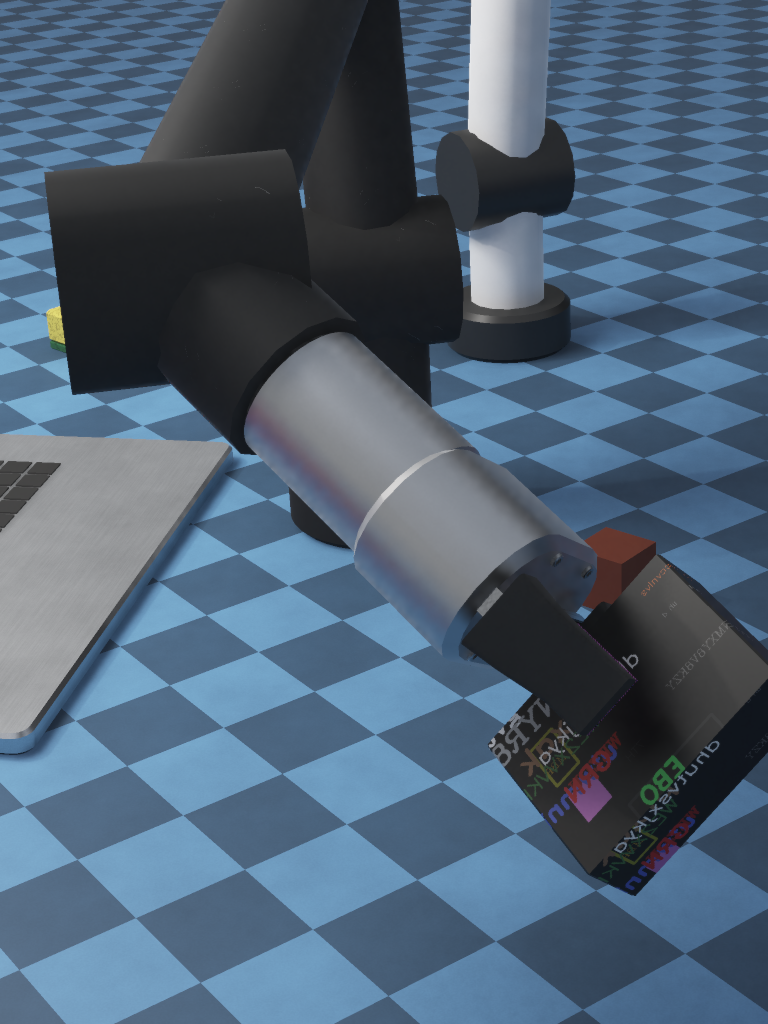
The depth at the surface at 605,877 is 59.2 centimeters.
Along the camera's viewing axis, the surface at 20,653 is 95.8 centimeters out.
The estimated depth of the surface at 19,610 from the camera is 100.1 centimeters.
From the viewpoint of this photo, the box at 650,733 is 59.3 centimeters away.
The surface at 566,203 has a depth from the camera of 131.6 centimeters.
The z-distance from the camera to the surface at 705,777 is 58.7 centimeters.
Looking at the surface at 121,924 and the surface at 177,460, the one further back is the surface at 177,460.
In the real scene, the surface at 20,653 and the surface at 19,610 are separated by 4.8 centimeters, point to point.
